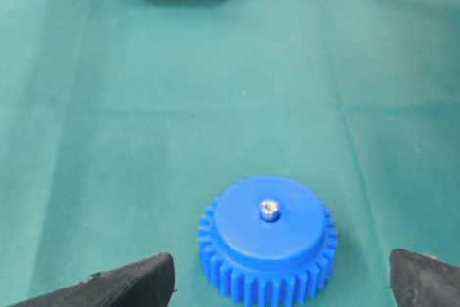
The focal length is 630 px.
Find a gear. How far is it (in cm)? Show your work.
Location: (268, 241)
Opposite edges: (198, 243), (336, 243)
Span in the image = 336 - 198 = 138 px
True span ≈ 9.0 cm
Depth = focal length · true span / span in the image = 630 · 9.0 / 138 = 41.1 cm
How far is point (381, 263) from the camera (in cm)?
44.0
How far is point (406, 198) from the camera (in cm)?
48.1
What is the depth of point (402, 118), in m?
0.542
